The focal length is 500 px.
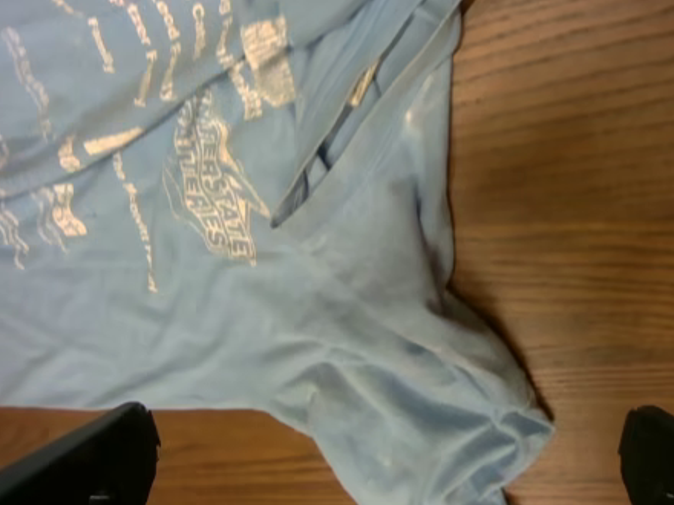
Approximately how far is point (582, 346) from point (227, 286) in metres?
0.23

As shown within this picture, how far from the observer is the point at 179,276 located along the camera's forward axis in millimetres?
354

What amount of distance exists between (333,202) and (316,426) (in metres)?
0.16

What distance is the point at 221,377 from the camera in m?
0.37

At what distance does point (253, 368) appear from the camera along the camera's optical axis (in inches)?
14.04

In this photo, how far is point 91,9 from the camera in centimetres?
31.1

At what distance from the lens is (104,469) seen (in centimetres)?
8.3

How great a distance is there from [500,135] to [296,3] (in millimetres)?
128

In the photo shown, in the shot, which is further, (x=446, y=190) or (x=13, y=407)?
(x=13, y=407)

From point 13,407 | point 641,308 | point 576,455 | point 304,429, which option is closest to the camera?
point 641,308

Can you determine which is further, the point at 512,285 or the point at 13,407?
the point at 13,407

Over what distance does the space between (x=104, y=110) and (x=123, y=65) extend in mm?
34

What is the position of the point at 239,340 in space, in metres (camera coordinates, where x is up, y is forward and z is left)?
(-0.061, 0.353, 0.066)

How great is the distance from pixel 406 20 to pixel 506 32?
0.05m

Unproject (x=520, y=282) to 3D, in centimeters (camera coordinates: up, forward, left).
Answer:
(-1.7, 26.8, -10.2)

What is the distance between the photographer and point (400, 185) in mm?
275

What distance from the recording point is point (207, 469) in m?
0.41

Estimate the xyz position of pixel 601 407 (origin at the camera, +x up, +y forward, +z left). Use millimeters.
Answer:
(-91, 275, -154)

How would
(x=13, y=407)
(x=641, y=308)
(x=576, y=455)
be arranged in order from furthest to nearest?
(x=13, y=407) > (x=576, y=455) > (x=641, y=308)

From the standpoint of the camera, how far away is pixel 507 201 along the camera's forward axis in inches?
10.12

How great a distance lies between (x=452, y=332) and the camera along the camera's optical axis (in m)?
0.28

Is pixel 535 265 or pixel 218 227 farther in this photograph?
pixel 218 227

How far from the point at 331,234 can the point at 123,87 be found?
15.9 centimetres
